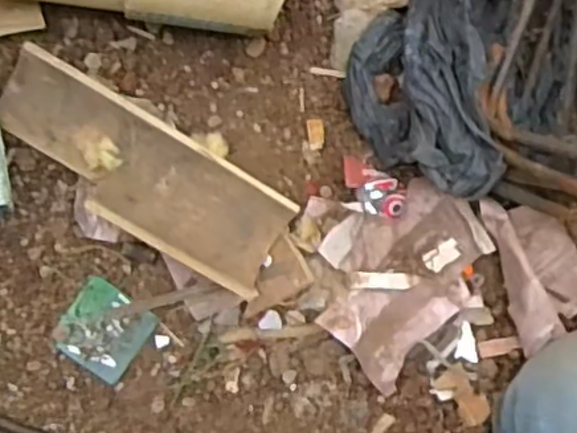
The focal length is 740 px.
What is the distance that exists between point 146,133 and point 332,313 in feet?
0.527

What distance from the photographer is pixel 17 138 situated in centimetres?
44.9

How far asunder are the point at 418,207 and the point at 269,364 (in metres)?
0.140

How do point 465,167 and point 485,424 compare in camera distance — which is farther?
point 485,424

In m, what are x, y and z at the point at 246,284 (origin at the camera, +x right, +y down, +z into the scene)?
(-0.026, 0.042, 0.466)

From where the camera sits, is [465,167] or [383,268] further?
[383,268]

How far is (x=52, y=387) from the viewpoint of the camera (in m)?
0.462

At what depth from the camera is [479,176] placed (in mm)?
433

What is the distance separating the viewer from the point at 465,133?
43.0cm

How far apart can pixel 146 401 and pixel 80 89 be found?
0.656ft

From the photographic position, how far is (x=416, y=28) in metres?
0.448

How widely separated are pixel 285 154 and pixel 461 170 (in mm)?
117

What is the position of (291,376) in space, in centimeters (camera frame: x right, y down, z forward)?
(0.2, 10.3, 48.0)

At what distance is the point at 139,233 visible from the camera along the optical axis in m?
0.452

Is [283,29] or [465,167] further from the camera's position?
[283,29]

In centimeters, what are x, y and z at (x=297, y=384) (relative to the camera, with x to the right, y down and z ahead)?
(0.6, 10.9, 48.0)

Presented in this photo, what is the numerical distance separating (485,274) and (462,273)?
0.068 feet

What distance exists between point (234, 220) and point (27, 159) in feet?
0.438

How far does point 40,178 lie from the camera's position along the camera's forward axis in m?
0.460

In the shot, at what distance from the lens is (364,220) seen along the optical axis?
0.471m

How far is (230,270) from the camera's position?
0.466 metres
